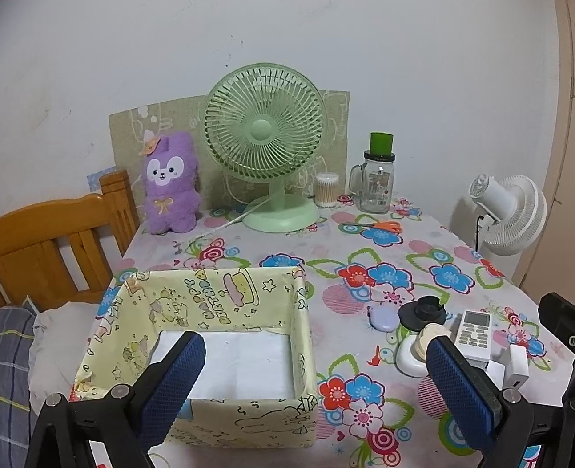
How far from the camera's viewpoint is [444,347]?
3.38 inches

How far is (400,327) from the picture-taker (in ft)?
1.030

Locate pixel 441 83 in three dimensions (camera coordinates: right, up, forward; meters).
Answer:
(0.437, 0.461, 0.627)

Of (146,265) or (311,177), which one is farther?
(311,177)

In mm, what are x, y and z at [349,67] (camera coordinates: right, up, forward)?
(143, 419, 582)

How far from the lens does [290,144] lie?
1.431 feet

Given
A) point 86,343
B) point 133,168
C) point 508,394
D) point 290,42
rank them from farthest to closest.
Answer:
point 133,168 > point 290,42 > point 86,343 > point 508,394

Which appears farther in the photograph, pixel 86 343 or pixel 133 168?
pixel 133 168

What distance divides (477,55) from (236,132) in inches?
32.28

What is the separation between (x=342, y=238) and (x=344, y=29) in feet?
1.705

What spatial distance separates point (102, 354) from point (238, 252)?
32.1 cm

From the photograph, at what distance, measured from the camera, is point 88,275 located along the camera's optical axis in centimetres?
63.8

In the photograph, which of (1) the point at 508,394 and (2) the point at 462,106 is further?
(2) the point at 462,106

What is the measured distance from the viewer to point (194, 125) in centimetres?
57.8

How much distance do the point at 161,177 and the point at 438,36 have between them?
0.830 meters

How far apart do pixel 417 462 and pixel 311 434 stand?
4.28 inches

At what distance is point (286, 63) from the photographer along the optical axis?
1.819 feet

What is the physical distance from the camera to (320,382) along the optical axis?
254mm

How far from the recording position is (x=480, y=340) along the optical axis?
224mm

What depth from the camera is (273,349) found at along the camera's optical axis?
0.288 m

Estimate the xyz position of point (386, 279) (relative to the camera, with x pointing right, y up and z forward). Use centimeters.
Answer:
(15.3, -6.9, 40.1)

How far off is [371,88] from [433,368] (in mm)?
701

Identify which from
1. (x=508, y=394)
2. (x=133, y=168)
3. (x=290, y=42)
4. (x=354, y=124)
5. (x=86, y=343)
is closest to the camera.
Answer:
(x=508, y=394)
